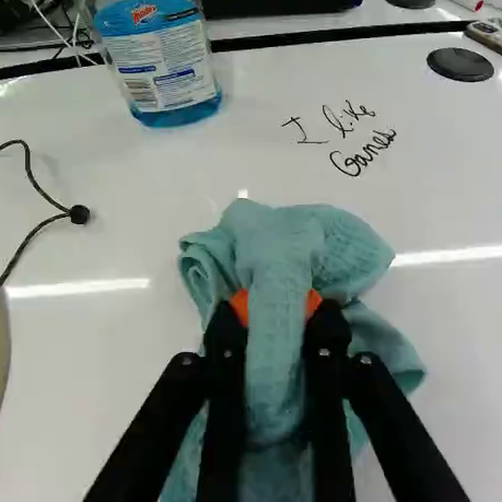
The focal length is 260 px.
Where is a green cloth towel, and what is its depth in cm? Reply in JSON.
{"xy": [276, 253], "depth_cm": 14.2}
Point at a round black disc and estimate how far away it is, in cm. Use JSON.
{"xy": [455, 63], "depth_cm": 35.9}
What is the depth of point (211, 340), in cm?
11.9
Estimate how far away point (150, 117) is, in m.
0.298
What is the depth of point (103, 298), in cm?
20.0
